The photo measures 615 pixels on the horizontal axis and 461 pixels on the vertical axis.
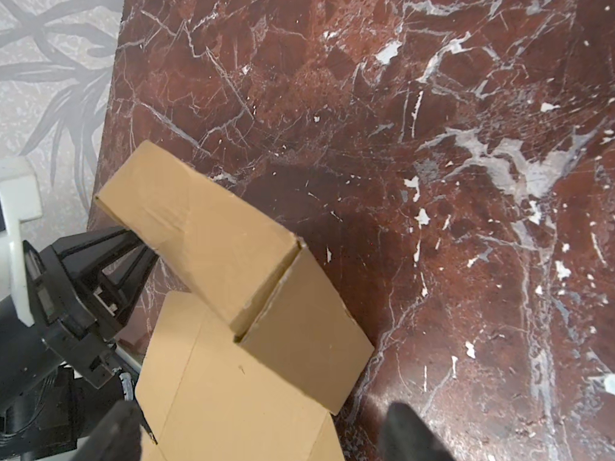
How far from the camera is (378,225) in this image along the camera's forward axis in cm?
31.9

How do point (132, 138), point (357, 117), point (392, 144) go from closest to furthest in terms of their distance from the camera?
1. point (392, 144)
2. point (357, 117)
3. point (132, 138)

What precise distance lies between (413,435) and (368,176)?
252mm

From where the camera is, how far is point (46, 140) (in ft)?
2.209

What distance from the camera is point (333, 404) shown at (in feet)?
0.962

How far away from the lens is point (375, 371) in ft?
1.030

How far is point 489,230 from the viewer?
271 mm

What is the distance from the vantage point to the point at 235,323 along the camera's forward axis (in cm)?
19.9

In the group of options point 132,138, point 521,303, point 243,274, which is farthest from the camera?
point 132,138

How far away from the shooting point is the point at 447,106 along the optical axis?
29.0 centimetres

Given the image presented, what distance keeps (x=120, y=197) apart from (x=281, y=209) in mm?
160

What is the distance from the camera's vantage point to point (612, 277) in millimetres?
234

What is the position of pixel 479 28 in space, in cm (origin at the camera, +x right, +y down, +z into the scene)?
(11.3, -12.7, 27.9)

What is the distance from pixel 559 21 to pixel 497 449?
0.768 feet

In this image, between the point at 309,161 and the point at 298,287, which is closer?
the point at 298,287

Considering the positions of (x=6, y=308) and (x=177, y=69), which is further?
(x=177, y=69)

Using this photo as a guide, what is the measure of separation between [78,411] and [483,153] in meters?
0.484

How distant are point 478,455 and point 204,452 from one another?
17.1 centimetres

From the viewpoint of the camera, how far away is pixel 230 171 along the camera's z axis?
434mm

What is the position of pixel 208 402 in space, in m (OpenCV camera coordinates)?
(-0.071, 0.110, 0.292)

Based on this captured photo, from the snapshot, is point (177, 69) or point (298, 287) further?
point (177, 69)

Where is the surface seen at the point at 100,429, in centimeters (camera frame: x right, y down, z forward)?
(-4.2, 3.7, 8.3)

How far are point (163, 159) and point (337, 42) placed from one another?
0.190 meters
